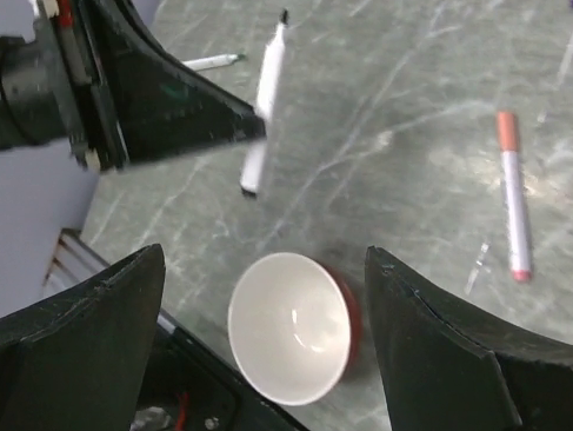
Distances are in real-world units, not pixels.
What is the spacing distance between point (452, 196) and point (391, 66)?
129mm

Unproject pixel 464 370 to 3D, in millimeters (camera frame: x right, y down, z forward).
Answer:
(26, 23, 69)

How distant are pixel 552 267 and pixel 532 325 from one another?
42mm

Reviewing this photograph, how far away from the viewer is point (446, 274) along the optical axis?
360 mm

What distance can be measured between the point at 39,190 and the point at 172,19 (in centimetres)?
29.3

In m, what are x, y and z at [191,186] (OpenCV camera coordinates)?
(-0.111, -0.034, 0.536)

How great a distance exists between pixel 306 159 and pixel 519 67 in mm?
195

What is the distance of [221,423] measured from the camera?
1.491 feet

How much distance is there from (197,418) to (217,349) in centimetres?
7.1

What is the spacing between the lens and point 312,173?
1.448 feet

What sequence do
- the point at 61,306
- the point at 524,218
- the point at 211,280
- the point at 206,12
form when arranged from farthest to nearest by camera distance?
the point at 206,12
the point at 211,280
the point at 524,218
the point at 61,306

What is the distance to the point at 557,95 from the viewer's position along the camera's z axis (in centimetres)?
32.9

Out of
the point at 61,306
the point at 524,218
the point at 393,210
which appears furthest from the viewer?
the point at 393,210

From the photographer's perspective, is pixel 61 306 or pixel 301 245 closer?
pixel 61 306

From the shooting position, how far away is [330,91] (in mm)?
440

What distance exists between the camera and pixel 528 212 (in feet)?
1.09

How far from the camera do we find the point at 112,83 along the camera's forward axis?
0.24 meters

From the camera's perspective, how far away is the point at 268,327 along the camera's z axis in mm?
411

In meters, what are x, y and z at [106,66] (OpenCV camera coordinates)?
(-0.096, -0.079, 0.240)

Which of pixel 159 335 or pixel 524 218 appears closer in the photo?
pixel 524 218

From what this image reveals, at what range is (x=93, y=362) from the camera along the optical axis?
9.5 cm

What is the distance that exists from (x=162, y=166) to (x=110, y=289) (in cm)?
48.4

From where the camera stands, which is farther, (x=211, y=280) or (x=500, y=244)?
(x=211, y=280)
